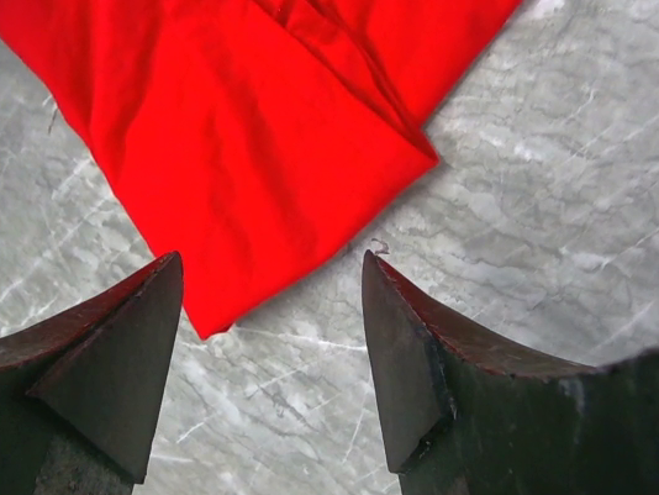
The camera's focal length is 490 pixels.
Lateral offset direction of the cloth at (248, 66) relative to the TCP: left or right? Reply in plain English.
With respect to the fingers, the cloth is located on the left.
How far is the cloth beyond where the jaws currently end, along the gripper axis? Roughly is fine. Reply in plain English.
Along the tool axis, the cloth sits beyond the tool tip by 13 cm.
